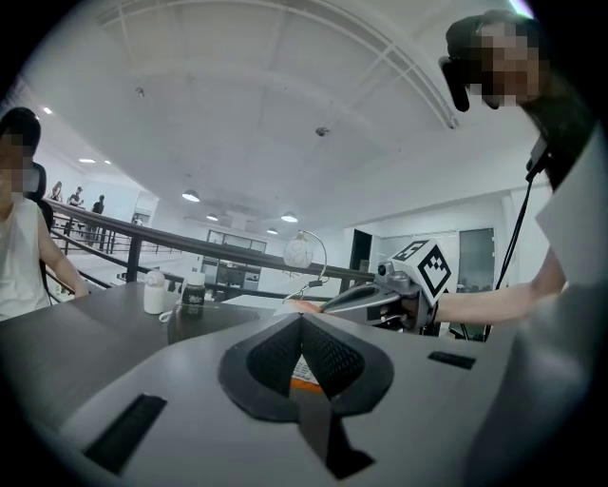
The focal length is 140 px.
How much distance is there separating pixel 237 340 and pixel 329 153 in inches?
142.99

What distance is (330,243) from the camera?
477.8 cm

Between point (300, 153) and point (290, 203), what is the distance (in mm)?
2237

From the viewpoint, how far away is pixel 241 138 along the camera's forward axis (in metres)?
2.692

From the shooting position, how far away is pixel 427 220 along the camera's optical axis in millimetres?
3108

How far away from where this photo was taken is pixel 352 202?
3500mm

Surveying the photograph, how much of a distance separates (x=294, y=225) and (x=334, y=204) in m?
2.345

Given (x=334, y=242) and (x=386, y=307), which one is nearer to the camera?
(x=386, y=307)

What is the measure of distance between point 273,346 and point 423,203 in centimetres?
285.3

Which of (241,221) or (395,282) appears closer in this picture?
(395,282)

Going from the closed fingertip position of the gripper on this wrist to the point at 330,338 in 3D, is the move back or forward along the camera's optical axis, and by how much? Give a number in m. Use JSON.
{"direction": "back", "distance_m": 0.036}

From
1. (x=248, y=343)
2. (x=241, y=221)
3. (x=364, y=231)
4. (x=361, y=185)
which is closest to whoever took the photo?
(x=248, y=343)

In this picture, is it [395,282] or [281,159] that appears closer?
[395,282]

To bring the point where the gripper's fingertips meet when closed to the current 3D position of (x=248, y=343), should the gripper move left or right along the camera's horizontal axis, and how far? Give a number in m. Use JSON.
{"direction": "left", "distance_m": 0.036}

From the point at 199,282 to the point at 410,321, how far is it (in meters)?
0.545

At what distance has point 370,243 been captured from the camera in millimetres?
4438

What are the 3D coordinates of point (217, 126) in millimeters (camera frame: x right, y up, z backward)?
(-1858, 2569, -2316)

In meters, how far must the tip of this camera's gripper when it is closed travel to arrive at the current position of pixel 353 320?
0.085

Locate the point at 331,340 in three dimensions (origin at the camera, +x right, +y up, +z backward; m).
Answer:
(0.016, -0.056, -0.073)

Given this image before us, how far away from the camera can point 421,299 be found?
0.137m

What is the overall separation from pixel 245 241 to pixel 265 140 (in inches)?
178.39

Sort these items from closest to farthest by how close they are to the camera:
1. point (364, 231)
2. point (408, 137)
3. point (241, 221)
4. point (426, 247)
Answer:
point (426, 247) → point (408, 137) → point (364, 231) → point (241, 221)

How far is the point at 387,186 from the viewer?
8.562ft

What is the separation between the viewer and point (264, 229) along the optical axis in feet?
20.395

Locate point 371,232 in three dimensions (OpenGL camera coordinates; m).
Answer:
(2.285, 0.379, -4.452)

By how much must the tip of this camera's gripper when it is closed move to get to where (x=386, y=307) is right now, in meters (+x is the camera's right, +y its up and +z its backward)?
(0.098, -0.027, -0.048)

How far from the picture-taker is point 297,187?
4271 millimetres
